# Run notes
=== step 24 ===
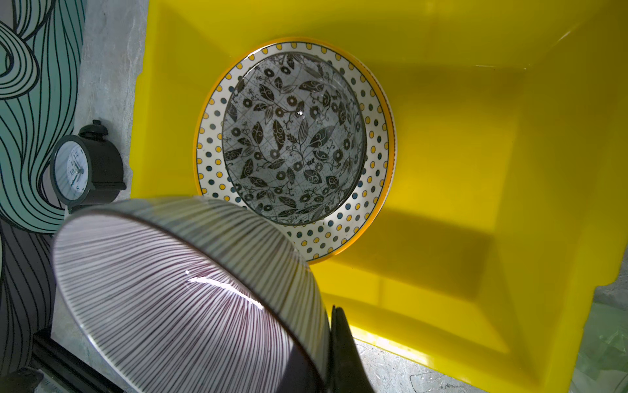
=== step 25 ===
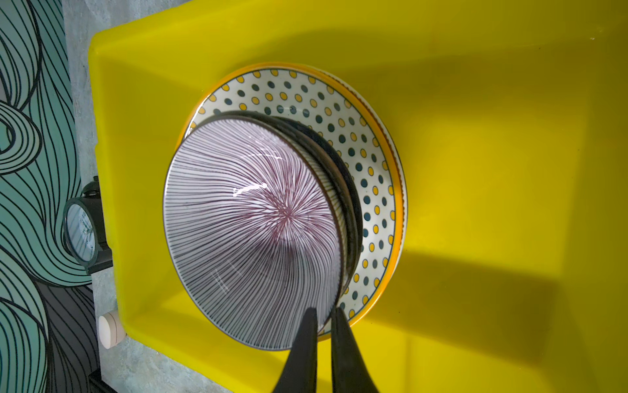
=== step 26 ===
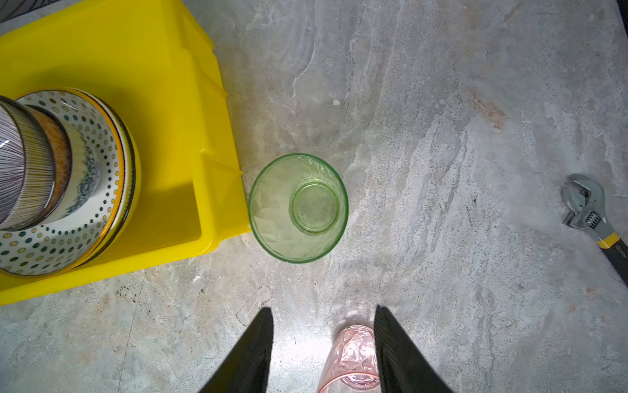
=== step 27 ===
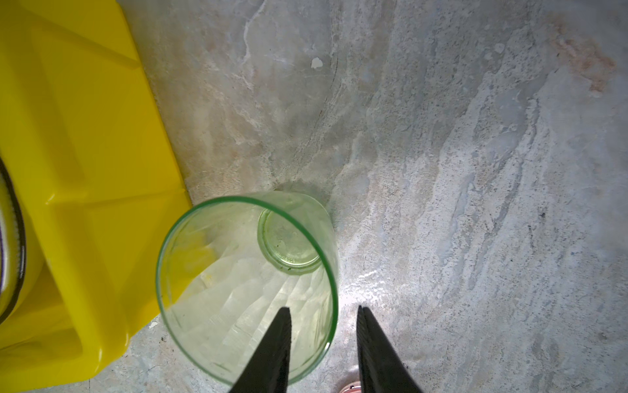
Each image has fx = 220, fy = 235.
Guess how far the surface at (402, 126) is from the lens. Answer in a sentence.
From the lens, the surface at (402, 126) is about 16.1 centimetres away.
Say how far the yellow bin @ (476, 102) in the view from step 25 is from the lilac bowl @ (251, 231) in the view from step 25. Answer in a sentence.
Measured in 3D, the distance from the yellow bin @ (476, 102) in the view from step 25 to the lilac bowl @ (251, 231) in the view from step 25 is 18.3 centimetres.
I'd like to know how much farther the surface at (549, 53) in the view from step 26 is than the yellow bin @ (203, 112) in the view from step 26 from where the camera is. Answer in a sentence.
The range offset of the surface at (549, 53) in the view from step 26 beyond the yellow bin @ (203, 112) in the view from step 26 is 5.6 centimetres.
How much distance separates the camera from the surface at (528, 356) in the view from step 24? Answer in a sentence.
Relative to the camera, the surface at (528, 356) in the view from step 24 sits at a depth of 14.2 centimetres.
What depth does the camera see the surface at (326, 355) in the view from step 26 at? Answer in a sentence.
The scene depth at the surface at (326, 355) in the view from step 26 is 25.7 centimetres.
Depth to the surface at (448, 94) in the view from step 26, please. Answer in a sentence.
From where the picture was taken, the surface at (448, 94) in the view from step 26 is about 25.4 centimetres away.
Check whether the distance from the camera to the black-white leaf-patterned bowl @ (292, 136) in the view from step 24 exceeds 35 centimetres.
No
